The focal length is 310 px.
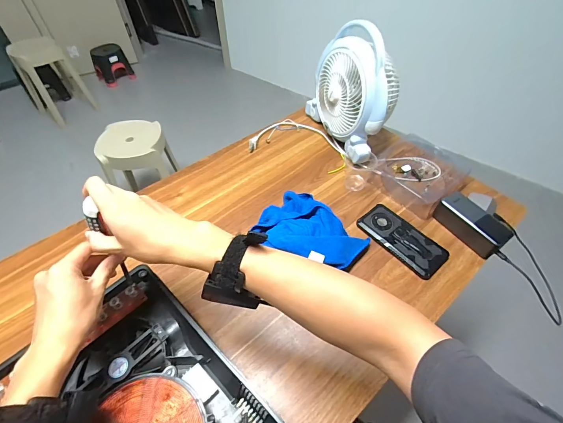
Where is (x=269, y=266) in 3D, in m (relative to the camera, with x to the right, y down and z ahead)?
(-0.012, 0.058, 0.319)

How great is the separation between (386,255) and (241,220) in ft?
0.97

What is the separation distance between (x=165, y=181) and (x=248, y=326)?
1.314 feet

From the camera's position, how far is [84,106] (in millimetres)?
2188

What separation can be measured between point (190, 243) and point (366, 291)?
19.3 cm

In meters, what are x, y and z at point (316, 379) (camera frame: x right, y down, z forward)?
(0.052, 0.249, 0.452)

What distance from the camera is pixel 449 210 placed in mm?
604

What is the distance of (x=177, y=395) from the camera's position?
0.39 meters

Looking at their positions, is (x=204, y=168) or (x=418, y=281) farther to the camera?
(x=204, y=168)

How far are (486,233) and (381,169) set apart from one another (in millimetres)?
251

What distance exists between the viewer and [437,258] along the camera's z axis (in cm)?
56.2

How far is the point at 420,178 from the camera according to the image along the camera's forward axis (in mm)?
722

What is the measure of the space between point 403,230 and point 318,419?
0.36 meters

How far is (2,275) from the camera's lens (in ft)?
1.83

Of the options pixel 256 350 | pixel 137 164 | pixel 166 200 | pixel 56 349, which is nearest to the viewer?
pixel 56 349

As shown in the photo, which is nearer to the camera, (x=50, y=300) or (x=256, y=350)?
(x=50, y=300)

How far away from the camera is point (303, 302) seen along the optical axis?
30.7 centimetres

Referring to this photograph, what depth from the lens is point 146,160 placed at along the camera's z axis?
159.5cm

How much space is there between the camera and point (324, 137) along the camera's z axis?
82.0 centimetres

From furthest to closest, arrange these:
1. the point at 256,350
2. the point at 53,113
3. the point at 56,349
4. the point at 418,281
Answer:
the point at 53,113 > the point at 418,281 > the point at 256,350 > the point at 56,349

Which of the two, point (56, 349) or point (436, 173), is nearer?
point (56, 349)

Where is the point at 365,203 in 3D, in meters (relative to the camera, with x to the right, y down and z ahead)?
(0.185, -0.019, 0.670)

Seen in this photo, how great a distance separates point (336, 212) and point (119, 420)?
1.610 feet
